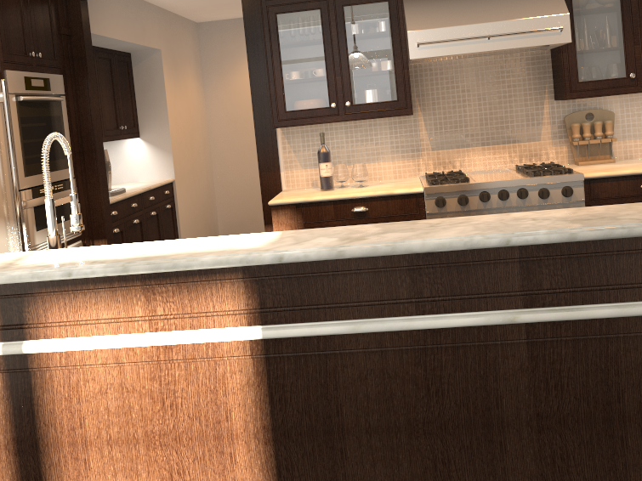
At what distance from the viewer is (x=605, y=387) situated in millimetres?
1849

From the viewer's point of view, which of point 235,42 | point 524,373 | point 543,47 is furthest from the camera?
point 235,42

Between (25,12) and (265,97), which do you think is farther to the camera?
(265,97)

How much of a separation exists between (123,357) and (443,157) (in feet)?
11.4

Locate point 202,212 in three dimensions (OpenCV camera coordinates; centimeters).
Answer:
(-130, -30, 823)

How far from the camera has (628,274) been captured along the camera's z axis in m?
1.80

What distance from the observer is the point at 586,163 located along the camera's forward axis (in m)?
4.82

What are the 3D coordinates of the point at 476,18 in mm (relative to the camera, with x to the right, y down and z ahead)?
(917, -1304, 4320)

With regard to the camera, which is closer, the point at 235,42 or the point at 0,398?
the point at 0,398

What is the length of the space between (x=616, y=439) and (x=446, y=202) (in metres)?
2.66

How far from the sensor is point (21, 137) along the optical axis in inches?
172

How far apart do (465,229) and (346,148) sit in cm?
326

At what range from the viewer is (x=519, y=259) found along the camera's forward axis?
1.80 metres

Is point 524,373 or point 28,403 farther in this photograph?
point 28,403

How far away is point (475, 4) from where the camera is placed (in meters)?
4.40

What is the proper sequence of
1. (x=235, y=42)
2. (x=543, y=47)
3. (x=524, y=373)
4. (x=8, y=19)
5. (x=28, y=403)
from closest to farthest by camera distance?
(x=524, y=373), (x=28, y=403), (x=8, y=19), (x=543, y=47), (x=235, y=42)

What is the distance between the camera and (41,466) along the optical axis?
6.65 feet

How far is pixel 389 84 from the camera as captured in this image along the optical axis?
470 centimetres

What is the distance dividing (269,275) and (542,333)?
0.66 m

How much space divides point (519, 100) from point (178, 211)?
367 centimetres

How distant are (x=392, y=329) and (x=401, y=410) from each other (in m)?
0.21

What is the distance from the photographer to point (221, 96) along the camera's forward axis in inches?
340

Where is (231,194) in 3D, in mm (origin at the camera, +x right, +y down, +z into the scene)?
(-1053, -546, 8827)
